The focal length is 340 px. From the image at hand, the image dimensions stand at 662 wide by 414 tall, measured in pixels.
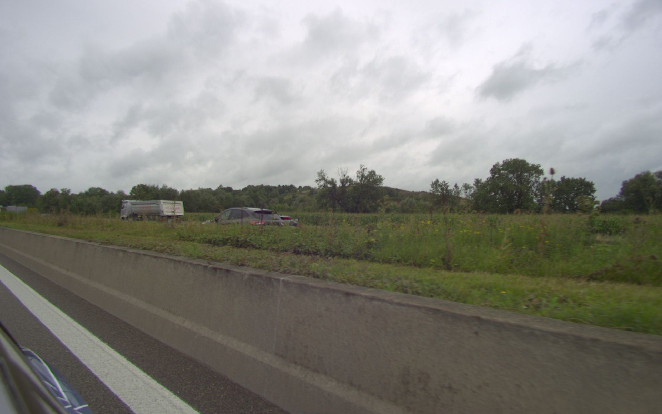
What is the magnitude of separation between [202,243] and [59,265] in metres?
3.79

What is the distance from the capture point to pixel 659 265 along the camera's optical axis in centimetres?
267

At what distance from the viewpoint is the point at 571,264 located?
3055 millimetres

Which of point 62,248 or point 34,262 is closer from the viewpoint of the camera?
point 62,248

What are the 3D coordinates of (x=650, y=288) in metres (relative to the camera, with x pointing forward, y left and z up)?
(2.30, -2.18, -0.54)

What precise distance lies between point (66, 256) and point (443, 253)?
7655mm

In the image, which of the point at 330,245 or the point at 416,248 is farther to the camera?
the point at 330,245

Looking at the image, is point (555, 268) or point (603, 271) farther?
point (555, 268)

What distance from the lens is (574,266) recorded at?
9.64 feet

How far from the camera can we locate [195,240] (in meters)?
7.03

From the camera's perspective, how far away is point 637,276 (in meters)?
2.65

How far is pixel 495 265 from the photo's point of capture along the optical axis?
129 inches

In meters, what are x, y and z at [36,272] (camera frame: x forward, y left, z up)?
(8.43, 7.09, -1.59)

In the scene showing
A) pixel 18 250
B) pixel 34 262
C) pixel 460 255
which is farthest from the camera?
pixel 18 250

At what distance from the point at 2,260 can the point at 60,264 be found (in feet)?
20.2

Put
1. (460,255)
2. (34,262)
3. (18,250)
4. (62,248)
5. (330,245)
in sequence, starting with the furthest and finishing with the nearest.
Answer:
(18,250) > (34,262) > (62,248) > (330,245) > (460,255)

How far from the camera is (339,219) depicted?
5.55 metres

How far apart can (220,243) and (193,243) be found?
66 centimetres

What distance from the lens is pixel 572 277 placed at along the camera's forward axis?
9.11ft

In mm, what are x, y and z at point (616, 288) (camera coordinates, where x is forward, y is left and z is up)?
(2343, -1981, -545)

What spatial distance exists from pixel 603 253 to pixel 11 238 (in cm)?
1625

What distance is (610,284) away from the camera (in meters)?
2.47

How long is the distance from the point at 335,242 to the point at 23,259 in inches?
396
